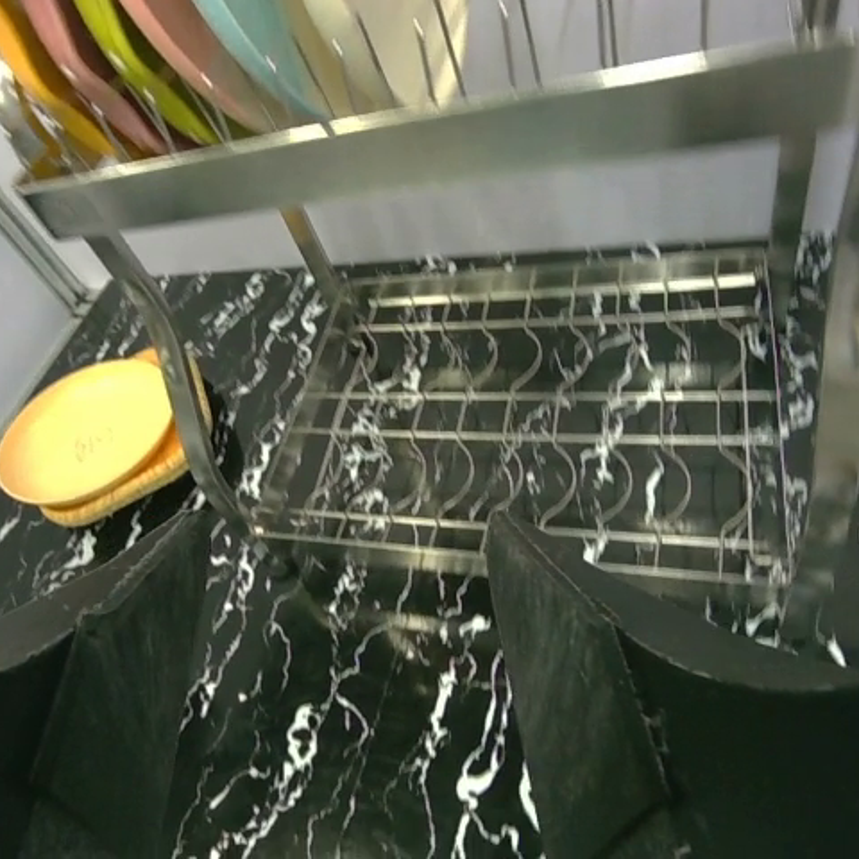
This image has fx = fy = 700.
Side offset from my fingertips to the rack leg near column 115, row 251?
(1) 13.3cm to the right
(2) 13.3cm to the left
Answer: 2
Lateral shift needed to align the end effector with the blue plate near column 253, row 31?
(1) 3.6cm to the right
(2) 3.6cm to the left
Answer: 2
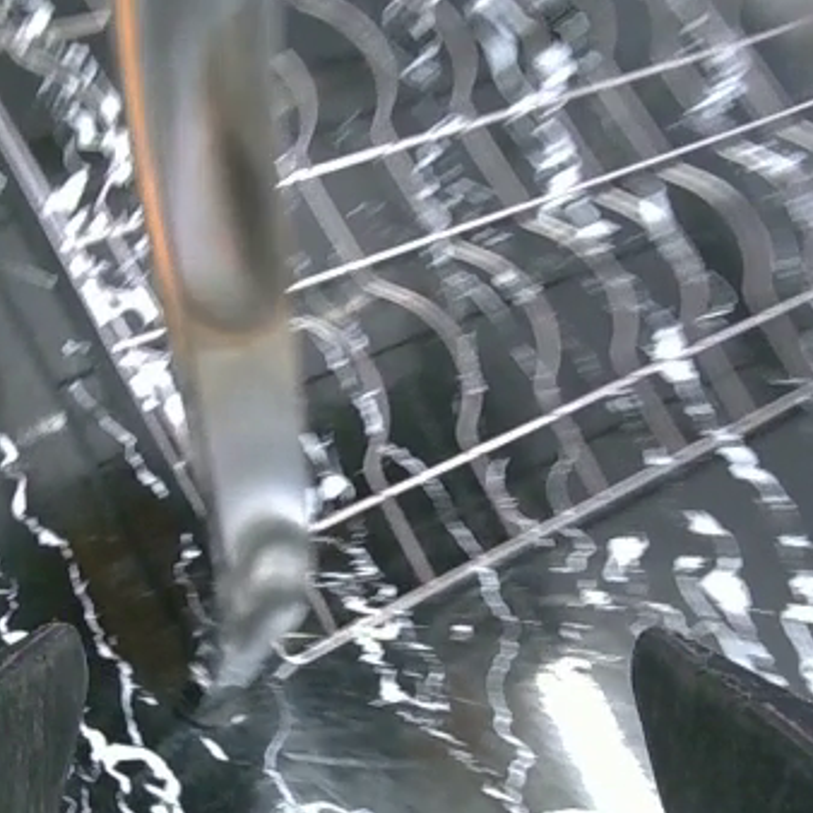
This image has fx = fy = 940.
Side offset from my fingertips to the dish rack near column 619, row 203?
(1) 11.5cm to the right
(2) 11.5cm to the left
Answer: 1
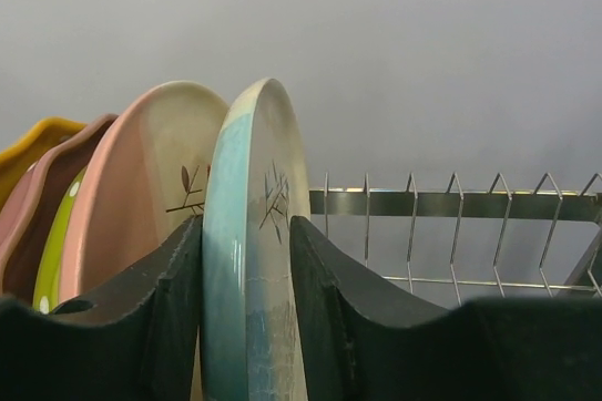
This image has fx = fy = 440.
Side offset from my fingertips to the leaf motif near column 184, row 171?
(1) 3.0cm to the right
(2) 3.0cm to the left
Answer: 2
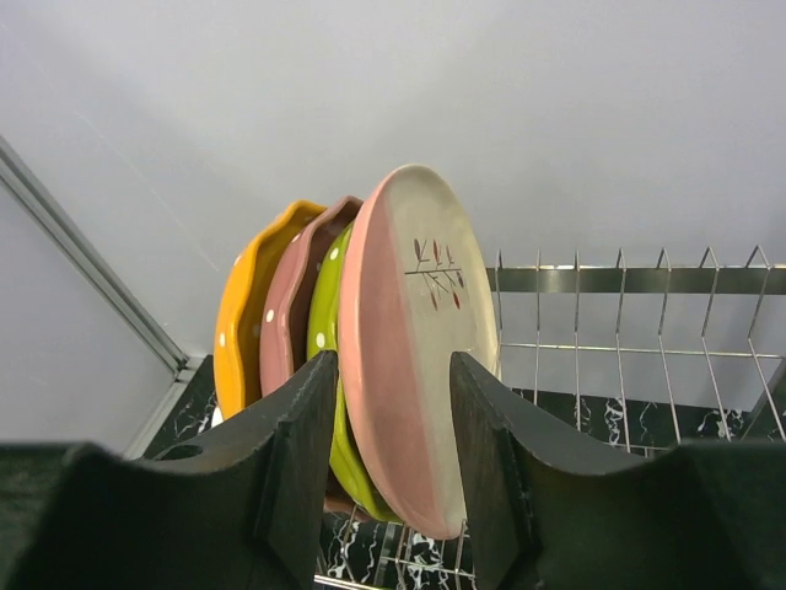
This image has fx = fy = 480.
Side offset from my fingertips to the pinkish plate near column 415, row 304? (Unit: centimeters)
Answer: 1.2cm to the right.
